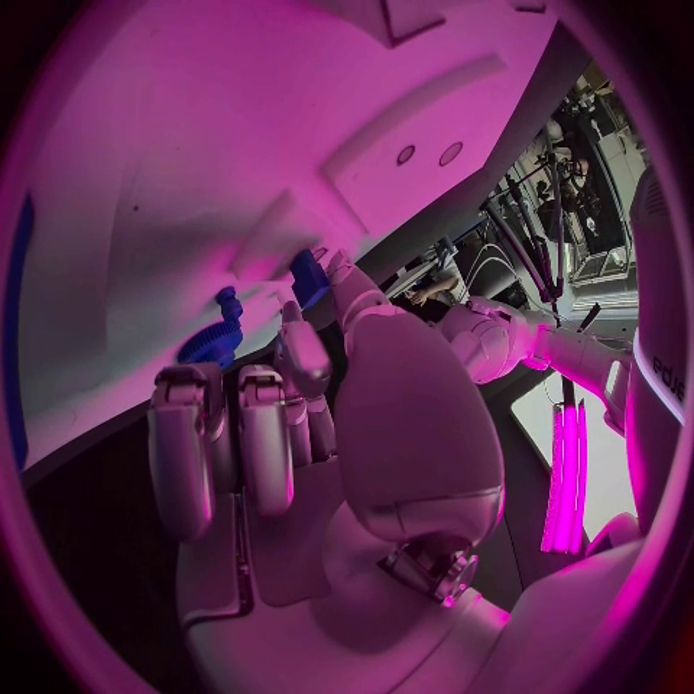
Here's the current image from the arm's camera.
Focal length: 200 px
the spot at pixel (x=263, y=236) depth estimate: 86 millimeters
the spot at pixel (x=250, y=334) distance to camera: 217 millimeters
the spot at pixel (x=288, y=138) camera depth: 53 millimeters
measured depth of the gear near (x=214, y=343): 134 millimeters
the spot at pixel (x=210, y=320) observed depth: 126 millimeters
